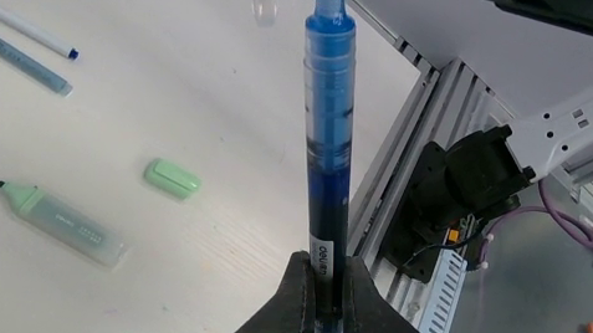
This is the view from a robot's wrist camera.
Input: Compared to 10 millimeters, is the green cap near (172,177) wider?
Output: yes
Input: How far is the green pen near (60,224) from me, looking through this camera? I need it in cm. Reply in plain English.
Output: The distance between the lens and the green pen near (60,224) is 36.1 centimeters.
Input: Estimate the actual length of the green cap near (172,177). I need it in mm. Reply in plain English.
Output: The maximum extent of the green cap near (172,177) is roughly 46 millimeters.
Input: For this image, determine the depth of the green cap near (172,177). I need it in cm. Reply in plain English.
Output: In this image, the depth of the green cap near (172,177) is roughly 41.9 centimeters.
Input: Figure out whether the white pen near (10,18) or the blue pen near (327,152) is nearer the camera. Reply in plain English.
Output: Checking the blue pen near (327,152) against the white pen near (10,18), the one with less depth is the blue pen.
